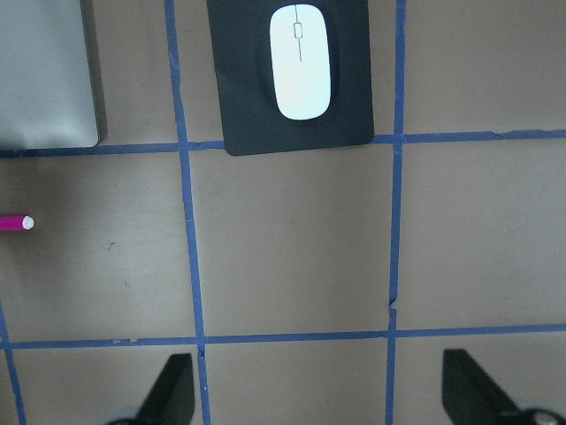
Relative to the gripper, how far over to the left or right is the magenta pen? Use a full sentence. The left-right offset of the magenta pen with respect to the end effector is 12.7 in left.
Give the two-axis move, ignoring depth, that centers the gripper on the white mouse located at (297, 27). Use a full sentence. The gripper is lined up with the white mouse once it moves 0.0 in left and 8.4 in up.
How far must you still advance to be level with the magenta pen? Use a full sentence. The magenta pen lies ahead of the gripper tips, along the gripper axis, by 12.0 in.
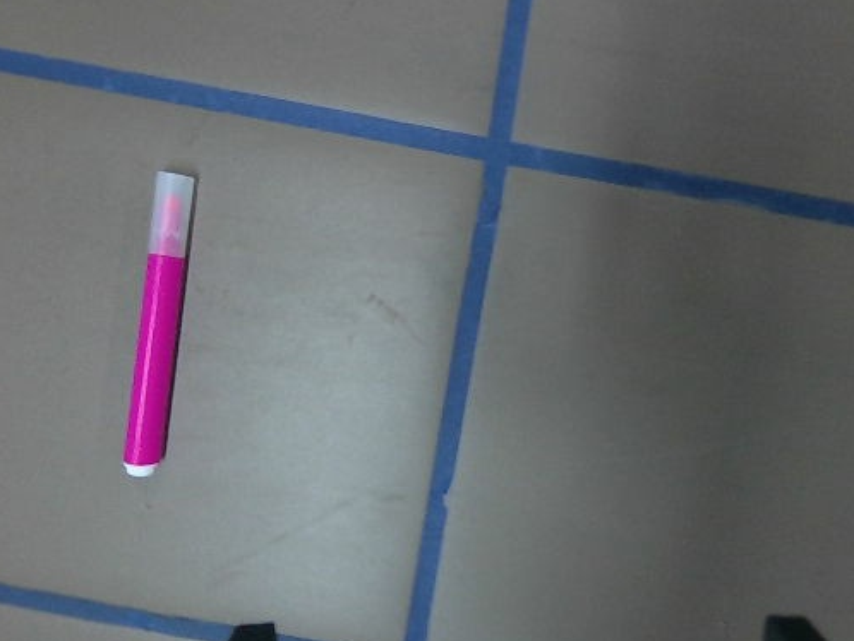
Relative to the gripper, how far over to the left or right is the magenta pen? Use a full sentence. The left-right offset of the magenta pen with respect to the end effector is 5.4 in left.
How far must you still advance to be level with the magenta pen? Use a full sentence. The magenta pen lies ahead of the gripper tips, along the gripper axis, by 7.5 in.
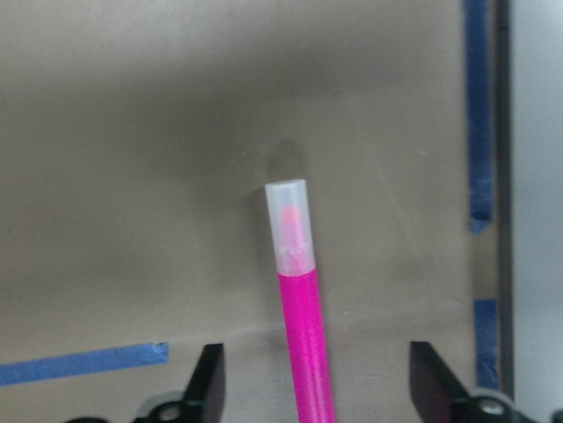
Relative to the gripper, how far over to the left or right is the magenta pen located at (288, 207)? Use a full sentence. The left-right offset of the magenta pen with respect to the end effector is 0.4 in left.
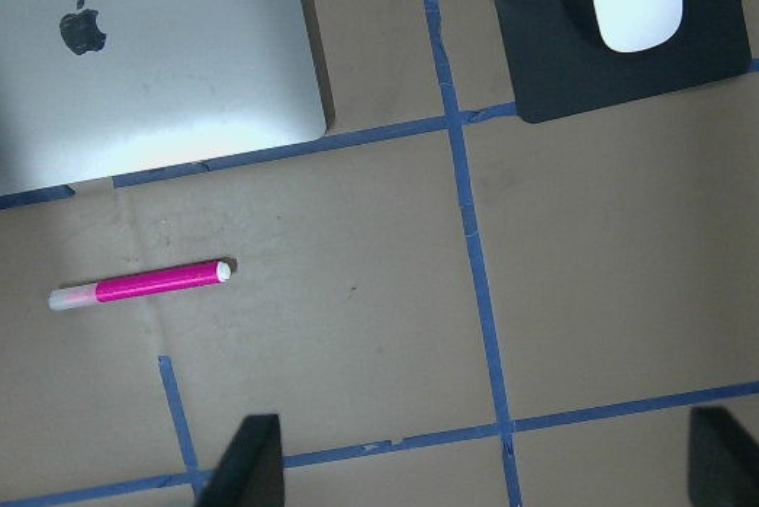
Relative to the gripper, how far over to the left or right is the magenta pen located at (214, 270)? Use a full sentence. The left-right offset of the magenta pen with respect to the end effector is 6.7 in left.
